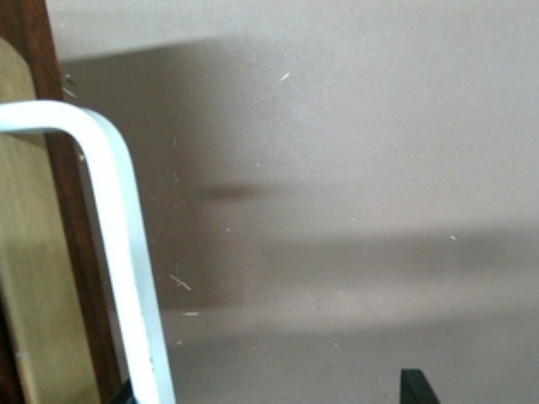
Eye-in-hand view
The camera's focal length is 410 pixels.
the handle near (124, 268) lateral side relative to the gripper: left
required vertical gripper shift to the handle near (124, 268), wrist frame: 5.6 centimetres up
